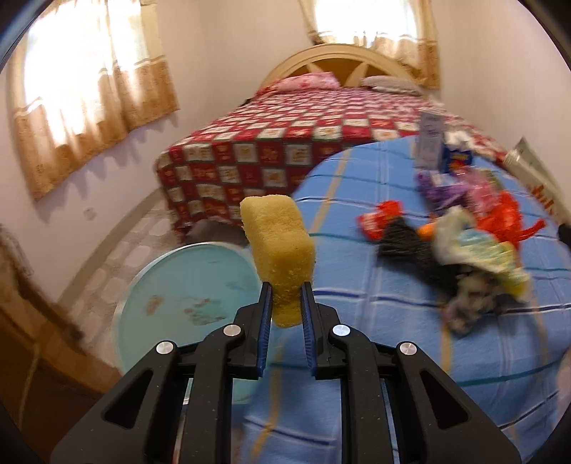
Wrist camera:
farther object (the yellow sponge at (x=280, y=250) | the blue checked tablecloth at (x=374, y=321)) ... blue checked tablecloth
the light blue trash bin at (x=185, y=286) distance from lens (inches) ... 13.5
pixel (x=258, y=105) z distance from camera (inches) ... 54.4
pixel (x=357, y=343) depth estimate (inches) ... 2.6
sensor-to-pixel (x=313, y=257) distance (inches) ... 4.7
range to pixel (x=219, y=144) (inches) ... 30.6
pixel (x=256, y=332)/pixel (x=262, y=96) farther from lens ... pixel (x=262, y=96)
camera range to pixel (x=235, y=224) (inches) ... 41.6
